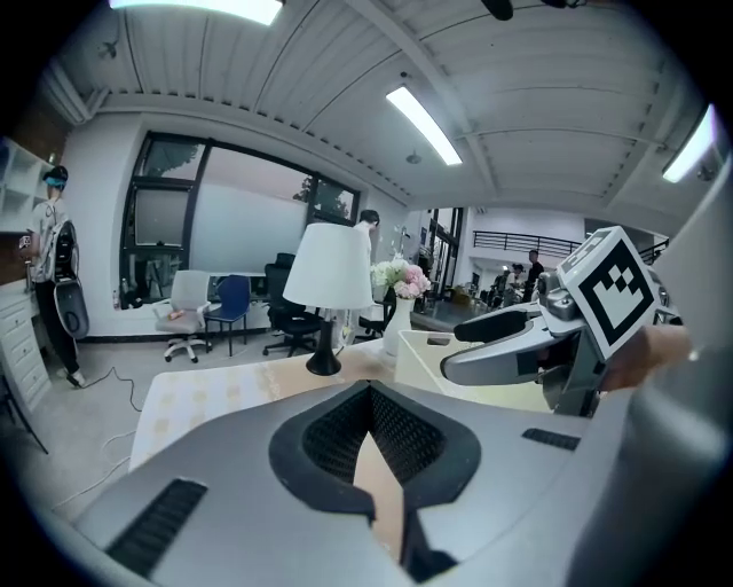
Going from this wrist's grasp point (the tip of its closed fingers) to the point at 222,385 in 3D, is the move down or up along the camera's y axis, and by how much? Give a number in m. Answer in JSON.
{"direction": "down", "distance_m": 0.142}

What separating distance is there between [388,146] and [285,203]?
172.8 centimetres

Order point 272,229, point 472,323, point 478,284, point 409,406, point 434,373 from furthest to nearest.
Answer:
point 478,284, point 272,229, point 434,373, point 472,323, point 409,406

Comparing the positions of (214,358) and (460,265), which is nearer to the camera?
(214,358)

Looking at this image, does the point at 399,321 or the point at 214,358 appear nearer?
the point at 399,321

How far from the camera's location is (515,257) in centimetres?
356.4

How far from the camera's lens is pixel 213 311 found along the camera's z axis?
5.043 ft

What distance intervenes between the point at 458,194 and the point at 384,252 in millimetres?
1923

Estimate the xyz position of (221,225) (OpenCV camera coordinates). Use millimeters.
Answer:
(-1885, -927, 1790)

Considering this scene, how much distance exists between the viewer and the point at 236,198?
183.2 cm

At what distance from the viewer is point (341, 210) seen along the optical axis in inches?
116.34

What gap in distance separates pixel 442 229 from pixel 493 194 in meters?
2.142

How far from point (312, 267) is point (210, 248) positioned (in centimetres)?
244.7

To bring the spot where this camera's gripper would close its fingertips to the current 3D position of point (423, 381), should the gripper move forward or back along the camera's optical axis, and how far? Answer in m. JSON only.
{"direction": "forward", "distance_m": 0.143}

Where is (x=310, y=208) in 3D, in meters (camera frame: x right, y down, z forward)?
(-0.882, -1.418, 2.550)

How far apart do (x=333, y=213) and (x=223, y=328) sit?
2.453 meters

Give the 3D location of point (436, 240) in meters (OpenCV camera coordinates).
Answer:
(1.982, -1.554, 4.500)

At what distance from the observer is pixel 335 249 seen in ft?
1.100

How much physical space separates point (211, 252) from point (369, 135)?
8.526ft

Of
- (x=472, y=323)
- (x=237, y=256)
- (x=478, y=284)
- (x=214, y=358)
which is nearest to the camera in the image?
(x=472, y=323)

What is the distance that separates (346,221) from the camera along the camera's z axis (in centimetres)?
304.7

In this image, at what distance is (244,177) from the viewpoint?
1.814 metres

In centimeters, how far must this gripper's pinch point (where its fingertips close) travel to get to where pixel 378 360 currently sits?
45.2

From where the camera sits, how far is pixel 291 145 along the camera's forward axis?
178.2 cm

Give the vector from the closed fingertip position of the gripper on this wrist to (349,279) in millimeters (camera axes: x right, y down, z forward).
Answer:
(-40, -87, 237)

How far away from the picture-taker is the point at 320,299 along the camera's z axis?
0.322 meters
